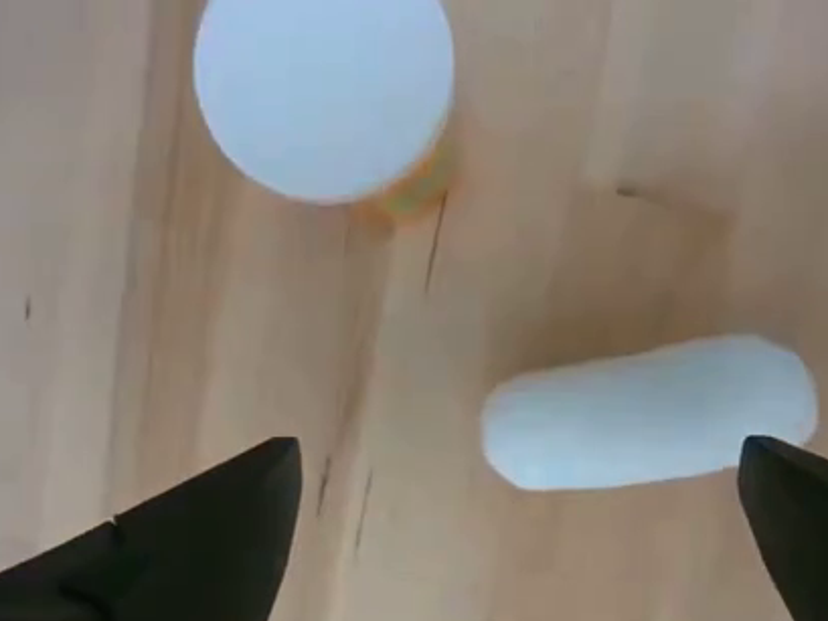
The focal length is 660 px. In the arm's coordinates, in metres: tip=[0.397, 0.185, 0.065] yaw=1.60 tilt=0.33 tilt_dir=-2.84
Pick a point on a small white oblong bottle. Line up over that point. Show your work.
Small white oblong bottle: pixel (646, 413)
Going straight down, the gripper lands at: (541, 420)
Gap right in the picture ≈ 0.029 m
Gap up in the picture ≈ 0.002 m
Picture right, in the arm's axes = (cos(yaw), sin(yaw)) = (cos(1.60), sin(1.60)) = (-0.029, 1.000)
Picture up, in the arm's axes = (-sin(yaw), cos(yaw)) = (-1.000, -0.029)
Move = gap right × picture right + gap up × picture up = 0.029 × (-0.029, 1.000) + 0.002 × (-1.000, -0.029) = (-0.003, 0.029) m
Goal = tip + move = (0.397, 0.185) + (-0.003, 0.029) = (0.394, 0.214) m
Distance to move = √((-0.003)² + 0.029²) = 0.029 m
Lined up already (within 0.02 m)? 0.029 ≥ 0.02, so no
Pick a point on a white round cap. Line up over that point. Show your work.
White round cap: pixel (324, 92)
Going straight down, the gripper lands at: (541, 420)
Gap right in the picture ≈ -0.046 m
Gap up in the picture ≈ 0.074 m
Picture right, in the arm's axes = (cos(yaw), sin(yaw)) = (cos(1.60), sin(1.60)) = (-0.029, 1.000)
Picture up, in the arm's axes = (-sin(yaw), cos(yaw)) = (-1.000, -0.029)
Move = gap right × picture right + gap up × picture up = -0.046 × (-0.029, 1.000) + 0.074 × (-1.000, -0.029) = (-0.073, -0.048) m
Goal = tip + move = (0.397, 0.185) + (-0.073, -0.048) = (0.324, 0.137) m
Distance to move = √((-0.073)² + (-0.048)²) = 0.087 m
Lined up already (within 0.02 m)? 0.087 ≥ 0.02, so no
